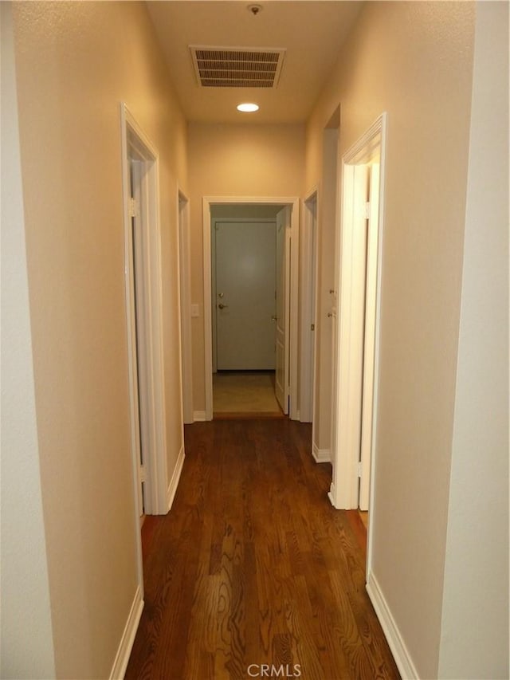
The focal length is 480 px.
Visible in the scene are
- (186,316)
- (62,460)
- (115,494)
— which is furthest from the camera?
(186,316)

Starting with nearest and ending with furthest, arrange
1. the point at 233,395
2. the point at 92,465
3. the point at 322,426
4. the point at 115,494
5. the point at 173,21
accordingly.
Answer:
1. the point at 92,465
2. the point at 115,494
3. the point at 173,21
4. the point at 322,426
5. the point at 233,395

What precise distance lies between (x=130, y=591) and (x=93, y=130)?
1.69 metres

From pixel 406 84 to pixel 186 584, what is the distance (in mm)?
2255

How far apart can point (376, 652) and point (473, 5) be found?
6.90ft

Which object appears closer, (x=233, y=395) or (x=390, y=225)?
(x=390, y=225)

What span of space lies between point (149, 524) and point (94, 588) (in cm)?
131

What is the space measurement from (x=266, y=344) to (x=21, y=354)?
5804 millimetres

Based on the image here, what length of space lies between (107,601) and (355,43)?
8.79 ft

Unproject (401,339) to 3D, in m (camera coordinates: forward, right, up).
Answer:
(1.72, 0.53, 0.00)

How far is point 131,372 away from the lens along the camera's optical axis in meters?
1.94

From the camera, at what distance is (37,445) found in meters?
1.05

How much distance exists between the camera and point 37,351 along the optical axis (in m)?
1.05

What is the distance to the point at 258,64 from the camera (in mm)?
2898

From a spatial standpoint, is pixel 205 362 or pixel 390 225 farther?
pixel 205 362

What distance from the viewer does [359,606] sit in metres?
2.06

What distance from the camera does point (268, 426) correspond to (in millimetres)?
4422

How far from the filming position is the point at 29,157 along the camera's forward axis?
3.34 feet

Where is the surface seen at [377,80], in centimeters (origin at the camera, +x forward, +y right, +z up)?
(200, 51, 109)

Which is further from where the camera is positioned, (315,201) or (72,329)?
(315,201)

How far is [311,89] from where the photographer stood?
333 centimetres

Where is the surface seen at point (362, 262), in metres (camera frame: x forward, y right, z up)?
(2.66, 0.60, 0.43)

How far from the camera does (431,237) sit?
1.44 meters
